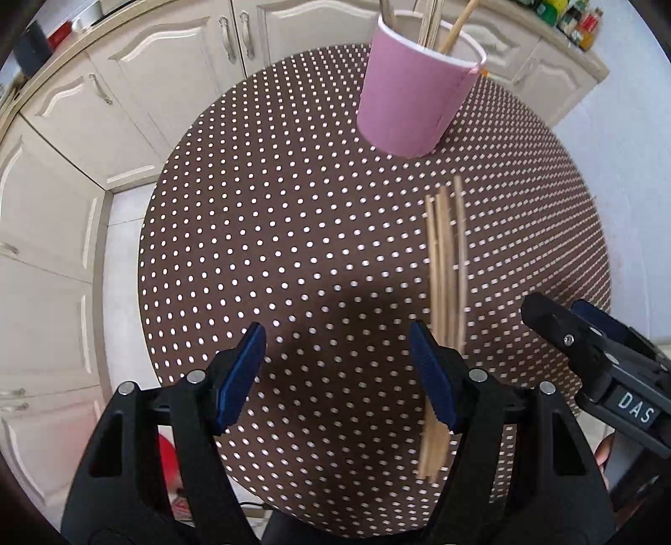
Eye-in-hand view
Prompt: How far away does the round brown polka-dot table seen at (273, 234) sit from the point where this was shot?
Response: About 18.1 centimeters from the camera.

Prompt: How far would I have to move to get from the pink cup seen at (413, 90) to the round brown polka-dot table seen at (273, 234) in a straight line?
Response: That's roughly 13.9 centimeters.

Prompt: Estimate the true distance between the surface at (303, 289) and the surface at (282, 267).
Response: approx 2.1 centimeters

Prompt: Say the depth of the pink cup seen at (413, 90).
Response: The pink cup seen at (413, 90) sits about 13.6 centimeters away.

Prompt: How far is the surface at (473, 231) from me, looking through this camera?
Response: The camera is 19.5 centimeters from the surface at (473, 231).

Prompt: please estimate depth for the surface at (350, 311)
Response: About 17.2 centimeters from the camera.

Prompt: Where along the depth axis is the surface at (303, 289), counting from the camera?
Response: Depth: 17.3 centimeters.

